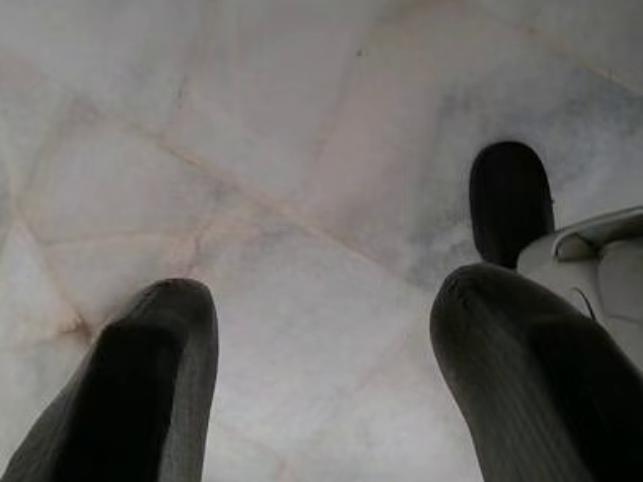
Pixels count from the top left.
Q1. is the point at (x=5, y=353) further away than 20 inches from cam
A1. yes

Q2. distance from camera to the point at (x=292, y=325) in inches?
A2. 26.8 inches.

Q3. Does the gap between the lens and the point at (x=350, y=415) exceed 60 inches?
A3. no

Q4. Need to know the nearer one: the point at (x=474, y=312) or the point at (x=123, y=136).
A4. Closer: the point at (x=474, y=312)

